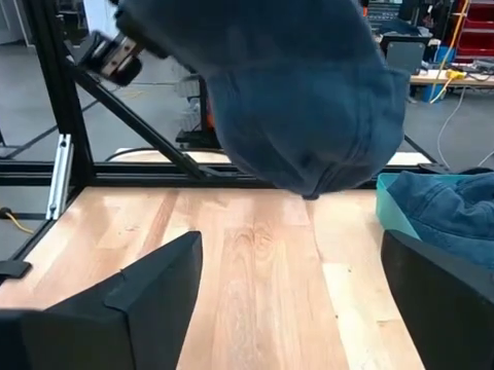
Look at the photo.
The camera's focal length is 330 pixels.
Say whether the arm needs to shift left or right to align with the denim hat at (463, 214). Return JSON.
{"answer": "right"}
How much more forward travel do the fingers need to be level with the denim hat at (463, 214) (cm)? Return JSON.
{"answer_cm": 29.2}
